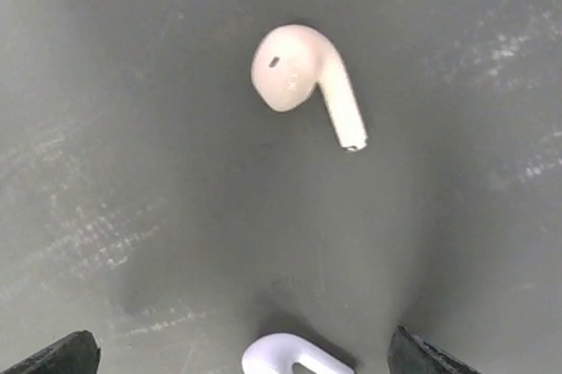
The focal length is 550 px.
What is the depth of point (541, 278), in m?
0.136
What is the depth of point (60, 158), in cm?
14.3
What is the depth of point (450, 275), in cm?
14.0
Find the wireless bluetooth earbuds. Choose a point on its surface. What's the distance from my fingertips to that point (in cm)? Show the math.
Where the fingertips would meet: pixel (242, 342), depth ≈ 14.9 cm
Wireless bluetooth earbuds: pixel (268, 363), depth ≈ 15.0 cm
Forward = object depth − fingertip depth = 15.0 − 14.9 = 0.1 cm
Right of the fingertips ≈ 0.7 cm
Down from the fingertips ≈ 0.6 cm
Straight-line distance = √(forward² + right² + down²) = √(0.1² + 0.7² + 0.6²) = 0.9 cm
